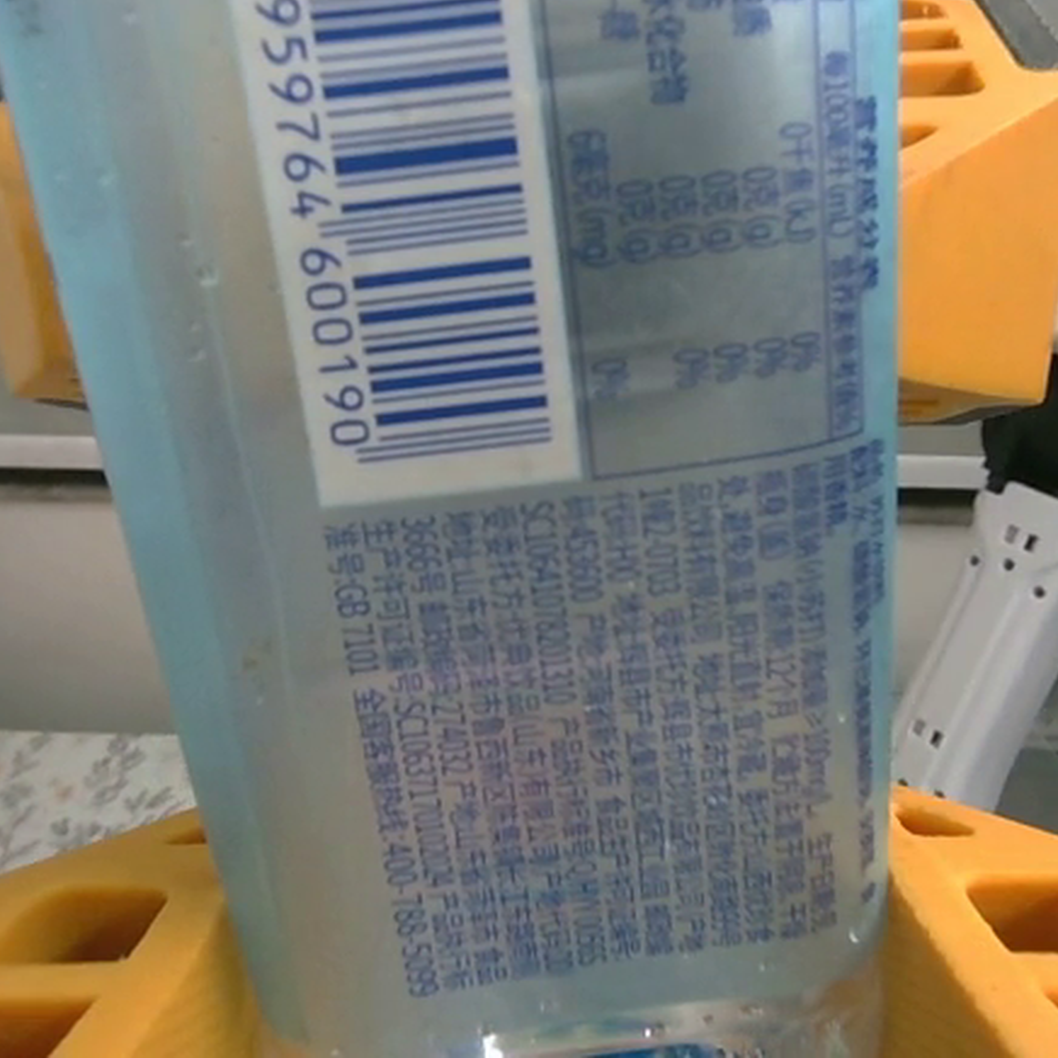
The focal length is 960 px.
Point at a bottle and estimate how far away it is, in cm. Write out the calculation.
Pixel: (510, 501)
Edges: (110, 475), (894, 475)
Apparent size = 894 - 110 = 784 px
Real size: about 4.8 cm
Distance from the camera = focal length * real size / apparent size = 960 * 4.8 / 784 = 5.9 cm
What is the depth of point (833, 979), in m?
0.067
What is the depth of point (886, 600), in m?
0.063
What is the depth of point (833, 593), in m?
0.061
